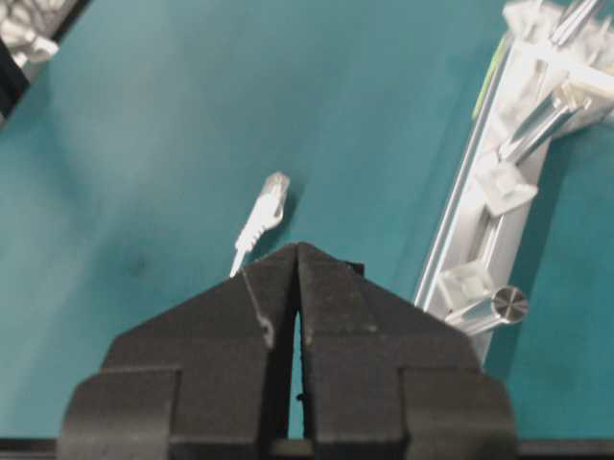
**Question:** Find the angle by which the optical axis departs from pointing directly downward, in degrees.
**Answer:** 21°

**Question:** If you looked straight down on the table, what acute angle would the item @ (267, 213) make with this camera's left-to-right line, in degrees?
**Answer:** 67°

